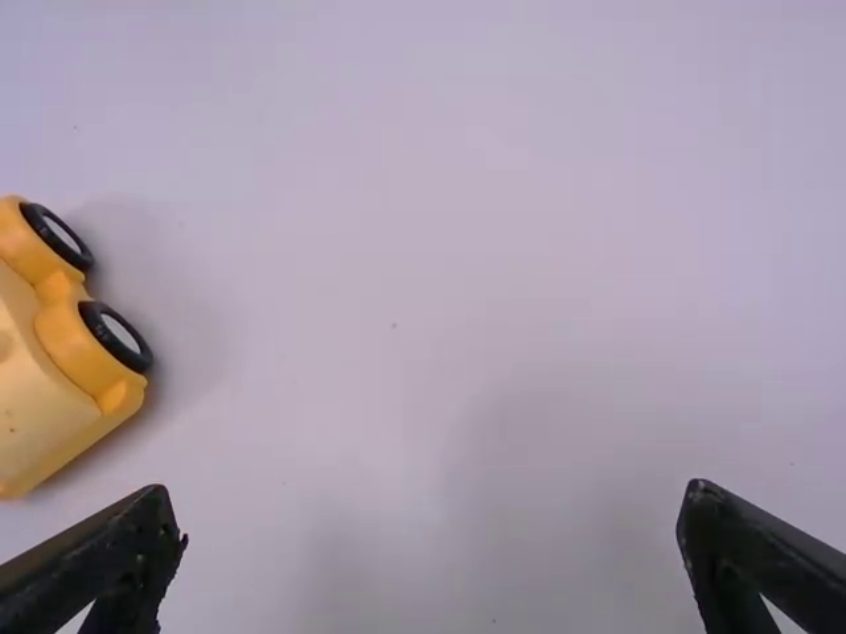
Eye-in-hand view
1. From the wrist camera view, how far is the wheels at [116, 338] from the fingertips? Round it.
0.11 m.
